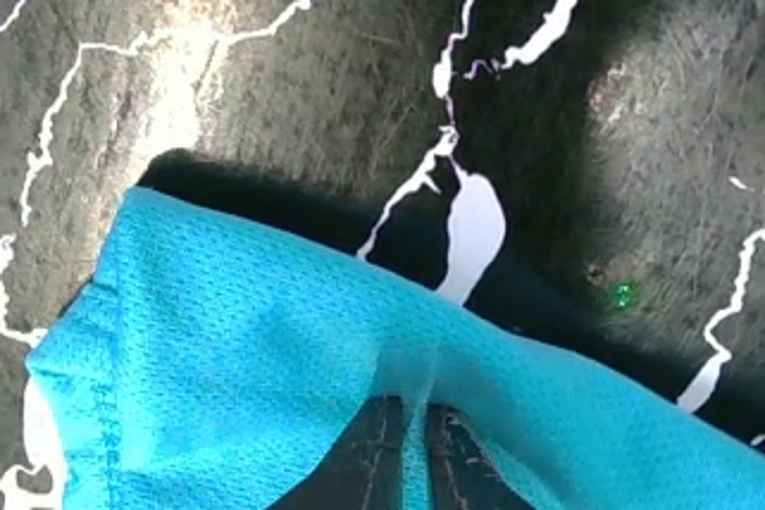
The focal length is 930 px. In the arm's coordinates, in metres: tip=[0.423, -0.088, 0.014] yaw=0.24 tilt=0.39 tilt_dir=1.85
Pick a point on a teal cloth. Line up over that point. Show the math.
Teal cloth: pixel (258, 420)
Going straight down, the gripper lands at: (415, 429)
Error right in the picture ≈ -0.024 m
Error up in the picture ≈ 0.005 m
Picture right, in the arm's axes = (cos(yaw), sin(yaw)) = (cos(0.24), sin(0.24)) = (0.971, 0.238)
Picture up, in the arm's axes = (-sin(yaw), cos(yaw)) = (-0.238, 0.971)
Move = error right × picture right + error up × picture up = -0.024 × (0.971, 0.238) + 0.005 × (-0.238, 0.971) = (-0.024, -0.001) m
New position = tip + move = (0.423, -0.088) + (-0.024, -0.001) = (0.399, -0.089) m
Distance to move = √((-0.024)² + (-0.001)²) = 0.024 m
Lined up to begin with (within 0.02 m)? 0.024 ≥ 0.02, so no
